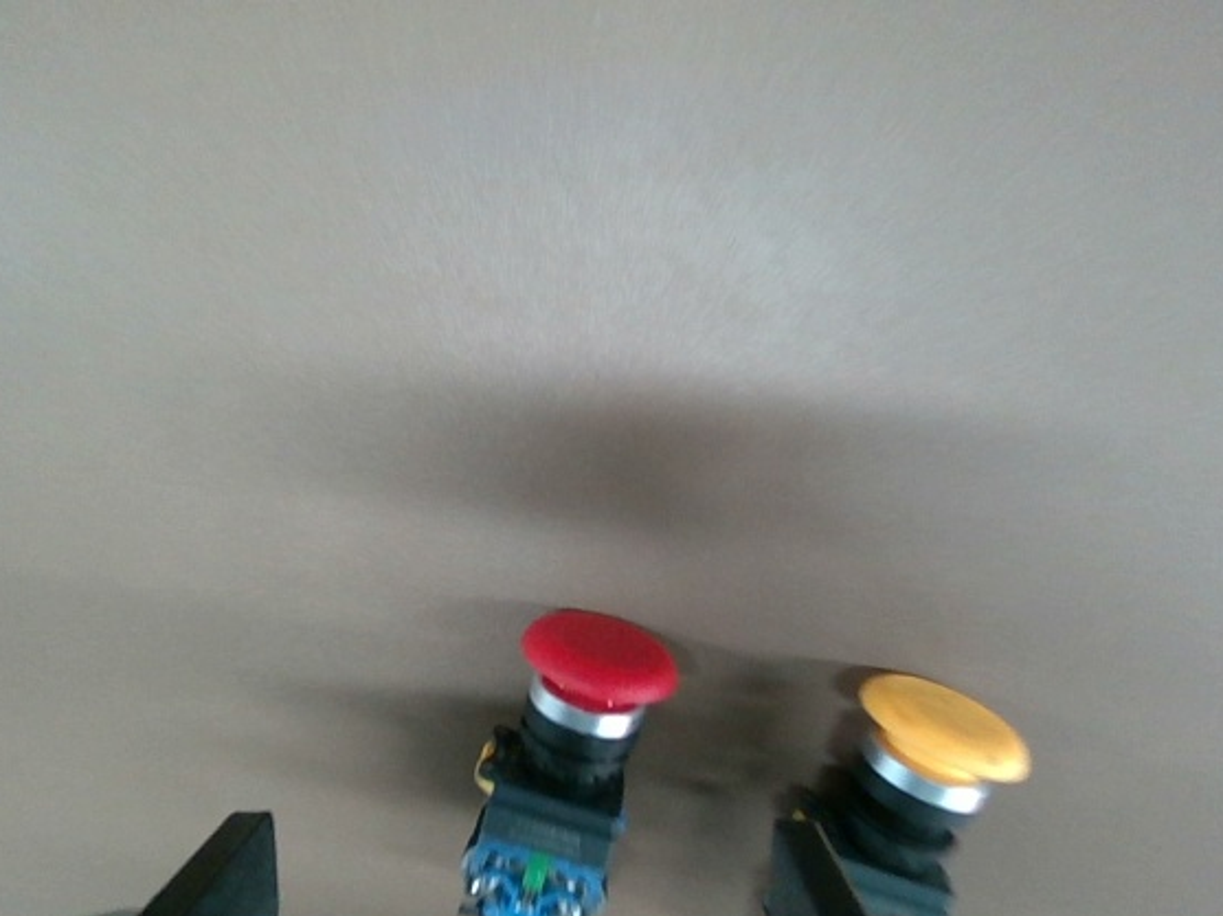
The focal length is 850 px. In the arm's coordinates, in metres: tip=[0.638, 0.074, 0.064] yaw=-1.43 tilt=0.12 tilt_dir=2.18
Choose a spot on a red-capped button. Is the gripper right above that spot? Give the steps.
Red-capped button: pixel (593, 660)
Going straight down, the gripper lands at: (559, 747)
Offset right in the picture ≈ 0.008 m
Offset up in the picture ≈ 0.021 m
Picture right, in the arm's axes = (cos(yaw), sin(yaw)) = (cos(-1.43), sin(-1.43)) = (0.140, -0.990)
Picture up, in the arm's axes = (-sin(yaw), cos(yaw)) = (0.990, 0.140)
Move = offset right × picture right + offset up × picture up = 0.008 × (0.140, -0.990) + 0.021 × (0.990, 0.140) = (0.022, -0.005) m
New position = tip + move = (0.638, 0.074) + (0.022, -0.005) = (0.660, 0.069) m
Distance to move = √(0.022² + (-0.005)²) = 0.023 m
Lined up (within 0.02 m)? 0.023 ≥ 0.02, so no
